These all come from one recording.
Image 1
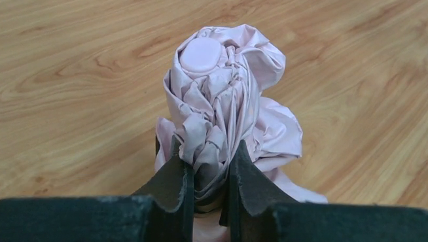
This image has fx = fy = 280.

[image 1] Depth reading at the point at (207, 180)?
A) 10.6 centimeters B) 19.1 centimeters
A)
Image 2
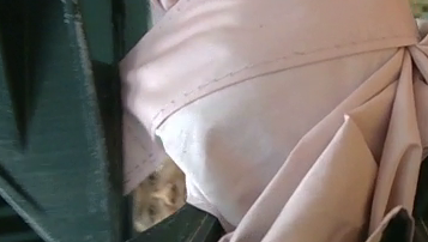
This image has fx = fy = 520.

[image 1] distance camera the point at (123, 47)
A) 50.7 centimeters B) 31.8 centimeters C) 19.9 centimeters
B)
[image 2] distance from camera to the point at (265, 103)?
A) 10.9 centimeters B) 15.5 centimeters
A)
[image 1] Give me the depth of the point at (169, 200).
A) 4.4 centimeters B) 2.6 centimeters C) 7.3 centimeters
C)
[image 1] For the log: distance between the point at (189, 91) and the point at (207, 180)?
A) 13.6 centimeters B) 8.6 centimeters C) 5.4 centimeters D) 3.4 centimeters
D)
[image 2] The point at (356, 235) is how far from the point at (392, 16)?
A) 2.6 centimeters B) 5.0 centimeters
B)
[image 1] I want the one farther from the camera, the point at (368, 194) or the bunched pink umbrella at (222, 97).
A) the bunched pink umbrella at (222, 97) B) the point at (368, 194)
B)
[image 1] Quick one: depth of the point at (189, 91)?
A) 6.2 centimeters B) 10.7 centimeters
B)
